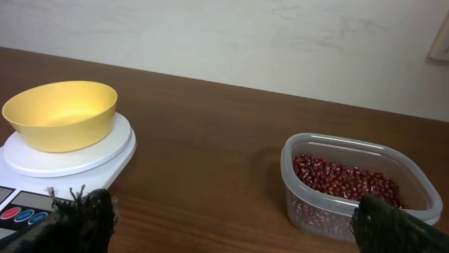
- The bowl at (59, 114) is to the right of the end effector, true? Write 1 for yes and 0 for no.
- 0
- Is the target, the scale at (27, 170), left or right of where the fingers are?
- Left
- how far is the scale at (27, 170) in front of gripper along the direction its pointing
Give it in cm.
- 15.2 cm
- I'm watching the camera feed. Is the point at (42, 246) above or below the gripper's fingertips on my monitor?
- Below
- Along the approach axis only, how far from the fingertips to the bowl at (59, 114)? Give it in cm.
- 24.7 cm
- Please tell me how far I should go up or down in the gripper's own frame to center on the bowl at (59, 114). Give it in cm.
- 8.0 cm down
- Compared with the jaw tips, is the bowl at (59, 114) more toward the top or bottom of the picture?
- Top
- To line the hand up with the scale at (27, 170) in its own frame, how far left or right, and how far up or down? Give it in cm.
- 23.1 cm left, then 10.3 cm down
